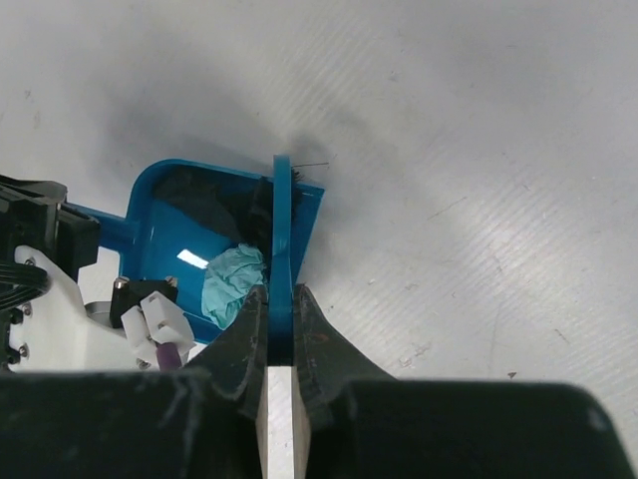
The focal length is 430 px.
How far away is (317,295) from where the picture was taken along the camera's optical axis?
278mm

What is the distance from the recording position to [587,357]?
0.798ft

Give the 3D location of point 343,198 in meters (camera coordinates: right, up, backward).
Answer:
(0.014, 0.025, -0.257)

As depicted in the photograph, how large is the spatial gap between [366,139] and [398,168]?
2.4cm

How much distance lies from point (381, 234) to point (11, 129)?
0.295 m

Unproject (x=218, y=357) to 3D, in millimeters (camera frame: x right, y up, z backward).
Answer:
(-19, -23, -80)

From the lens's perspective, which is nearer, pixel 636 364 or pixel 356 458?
pixel 356 458

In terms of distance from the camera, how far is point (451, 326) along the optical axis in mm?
259

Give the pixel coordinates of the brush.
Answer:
(280,225)

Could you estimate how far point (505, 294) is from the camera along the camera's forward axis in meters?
0.246

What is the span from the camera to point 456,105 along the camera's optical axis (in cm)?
22.9

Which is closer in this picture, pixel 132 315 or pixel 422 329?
pixel 132 315

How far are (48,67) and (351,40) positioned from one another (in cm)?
22.0

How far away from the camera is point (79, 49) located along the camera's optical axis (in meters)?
0.281

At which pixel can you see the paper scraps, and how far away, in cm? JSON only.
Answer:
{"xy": [230, 284], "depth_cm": 24.7}

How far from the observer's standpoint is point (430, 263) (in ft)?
0.831

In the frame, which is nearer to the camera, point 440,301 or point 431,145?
point 431,145

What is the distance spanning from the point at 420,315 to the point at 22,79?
1.081ft

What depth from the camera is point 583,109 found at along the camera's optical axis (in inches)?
8.46
